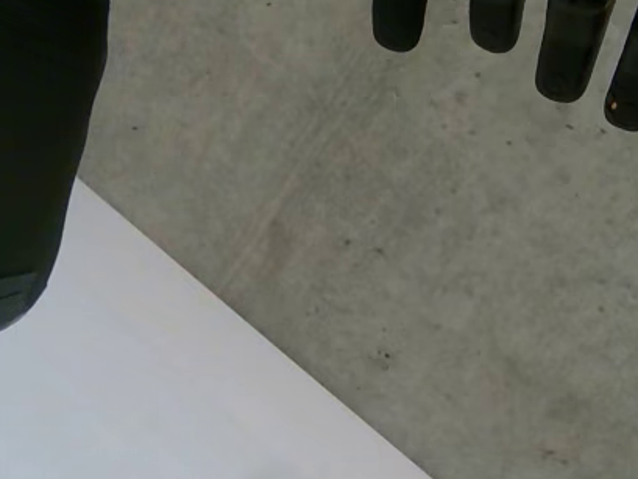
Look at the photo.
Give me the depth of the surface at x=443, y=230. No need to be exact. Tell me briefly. Estimated at 66 cm.
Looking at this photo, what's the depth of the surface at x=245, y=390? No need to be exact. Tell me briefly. About 60 cm from the camera.
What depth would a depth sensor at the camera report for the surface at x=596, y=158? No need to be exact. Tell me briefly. Around 60 cm.
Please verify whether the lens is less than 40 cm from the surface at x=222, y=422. No
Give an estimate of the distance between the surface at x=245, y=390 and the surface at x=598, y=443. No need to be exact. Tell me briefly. About 36 cm apart.
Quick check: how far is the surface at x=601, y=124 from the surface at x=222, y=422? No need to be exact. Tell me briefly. 46 cm
